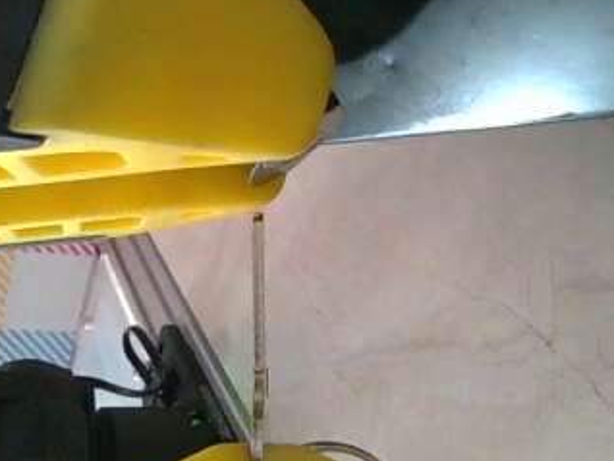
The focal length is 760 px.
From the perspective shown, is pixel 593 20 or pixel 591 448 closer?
pixel 593 20

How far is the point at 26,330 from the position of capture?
0.721m

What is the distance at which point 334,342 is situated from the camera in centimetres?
35.6

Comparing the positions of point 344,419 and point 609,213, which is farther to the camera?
point 344,419

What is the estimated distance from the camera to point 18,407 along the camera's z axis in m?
0.380

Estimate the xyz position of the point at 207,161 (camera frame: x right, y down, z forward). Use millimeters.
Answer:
(-11, -8, 86)

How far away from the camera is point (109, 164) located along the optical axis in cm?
8.4

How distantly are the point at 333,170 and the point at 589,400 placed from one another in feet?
0.566

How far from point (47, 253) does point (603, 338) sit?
0.570m

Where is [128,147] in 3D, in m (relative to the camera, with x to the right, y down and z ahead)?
(-0.018, -0.008, 0.076)

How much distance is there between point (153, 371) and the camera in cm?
51.1

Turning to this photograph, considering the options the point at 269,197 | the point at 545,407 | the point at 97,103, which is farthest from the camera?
the point at 545,407

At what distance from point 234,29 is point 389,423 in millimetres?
260

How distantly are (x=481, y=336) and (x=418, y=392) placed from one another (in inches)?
1.62

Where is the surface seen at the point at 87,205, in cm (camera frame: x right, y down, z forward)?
(-3.3, -0.4, 11.2)

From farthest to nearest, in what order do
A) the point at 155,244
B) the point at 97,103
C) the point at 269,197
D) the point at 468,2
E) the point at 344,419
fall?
the point at 155,244 > the point at 344,419 > the point at 269,197 > the point at 468,2 > the point at 97,103

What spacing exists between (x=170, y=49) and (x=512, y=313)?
0.213 meters

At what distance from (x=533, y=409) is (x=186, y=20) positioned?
8.38 inches

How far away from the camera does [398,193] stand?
1.067 ft

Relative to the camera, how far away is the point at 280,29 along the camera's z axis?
3.39 inches

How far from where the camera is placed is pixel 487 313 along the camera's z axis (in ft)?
0.903

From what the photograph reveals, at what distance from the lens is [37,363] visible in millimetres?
410

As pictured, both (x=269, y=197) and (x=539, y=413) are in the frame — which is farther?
(x=539, y=413)
